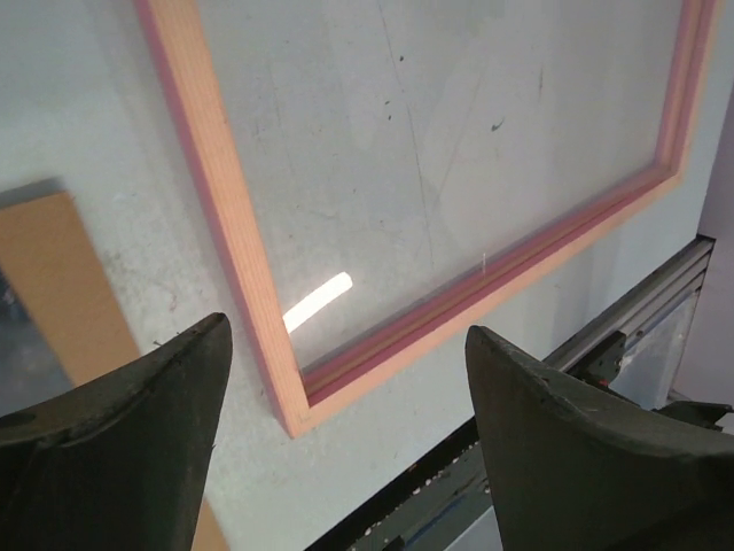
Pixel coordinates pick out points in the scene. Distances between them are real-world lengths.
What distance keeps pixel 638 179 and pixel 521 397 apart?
1.414ft

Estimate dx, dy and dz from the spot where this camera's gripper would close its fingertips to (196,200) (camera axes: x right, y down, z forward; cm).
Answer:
(-6.9, -5.2, 6.6)

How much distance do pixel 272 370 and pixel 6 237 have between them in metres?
0.131

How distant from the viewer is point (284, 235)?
0.821ft

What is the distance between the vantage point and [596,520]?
0.235 feet

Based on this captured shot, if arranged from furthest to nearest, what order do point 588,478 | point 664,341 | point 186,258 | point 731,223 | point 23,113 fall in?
1. point 664,341
2. point 731,223
3. point 186,258
4. point 23,113
5. point 588,478

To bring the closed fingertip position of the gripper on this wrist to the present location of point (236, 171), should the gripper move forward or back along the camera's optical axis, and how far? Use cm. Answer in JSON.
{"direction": "forward", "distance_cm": 5.1}

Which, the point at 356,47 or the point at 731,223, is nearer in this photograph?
the point at 356,47

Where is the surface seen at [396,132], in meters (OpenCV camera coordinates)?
(0.016, -0.078, 0.270)

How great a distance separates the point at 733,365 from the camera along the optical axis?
0.707 m

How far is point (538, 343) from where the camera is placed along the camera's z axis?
46.5 cm

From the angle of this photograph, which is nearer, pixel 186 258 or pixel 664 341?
pixel 186 258

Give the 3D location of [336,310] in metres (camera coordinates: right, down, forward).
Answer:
(-0.018, 0.021, 0.292)

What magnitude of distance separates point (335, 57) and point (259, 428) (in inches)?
8.17

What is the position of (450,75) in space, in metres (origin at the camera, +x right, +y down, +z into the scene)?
(0.046, -0.112, 0.277)

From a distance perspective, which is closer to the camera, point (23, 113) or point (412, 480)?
point (23, 113)

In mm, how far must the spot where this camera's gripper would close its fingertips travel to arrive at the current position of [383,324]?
173

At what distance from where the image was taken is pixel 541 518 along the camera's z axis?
0.302 feet

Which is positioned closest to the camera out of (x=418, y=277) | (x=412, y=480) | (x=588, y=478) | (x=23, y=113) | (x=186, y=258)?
(x=588, y=478)

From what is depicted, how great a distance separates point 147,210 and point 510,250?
26.9 cm

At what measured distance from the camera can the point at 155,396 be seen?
0.302 ft

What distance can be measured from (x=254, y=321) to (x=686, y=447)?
0.666 feet

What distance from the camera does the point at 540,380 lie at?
0.323 feet

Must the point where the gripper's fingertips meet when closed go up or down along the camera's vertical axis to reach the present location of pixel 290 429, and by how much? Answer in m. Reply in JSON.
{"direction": "down", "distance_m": 0.069}

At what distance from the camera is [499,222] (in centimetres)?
35.6

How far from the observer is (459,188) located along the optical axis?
0.317 m

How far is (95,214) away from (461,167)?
21.0 centimetres
